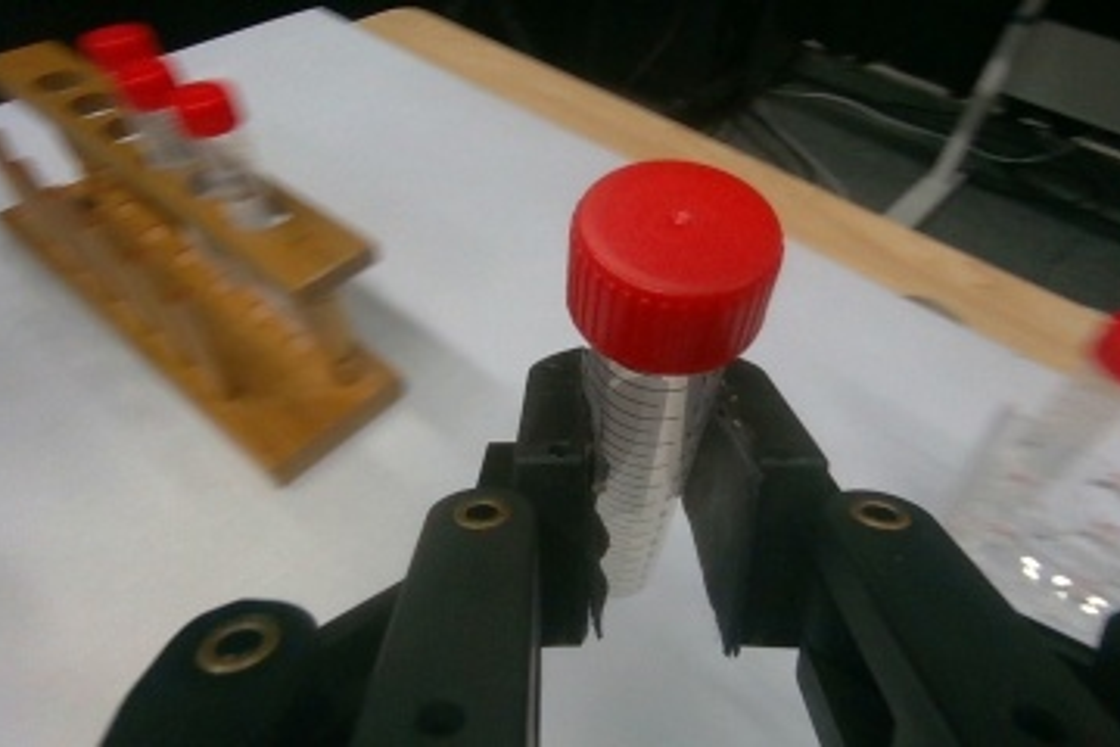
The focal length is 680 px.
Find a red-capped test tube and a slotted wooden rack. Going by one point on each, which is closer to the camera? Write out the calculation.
Red-capped test tube: at (225, 178), depth ≈ 23.4 cm
Slotted wooden rack: at (210, 291), depth ≈ 32.4 cm
Comparison: 23.4 < 32.4
Answer: red-capped test tube
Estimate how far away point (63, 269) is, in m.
0.328
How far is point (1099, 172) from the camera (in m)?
1.666
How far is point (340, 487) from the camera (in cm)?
27.6
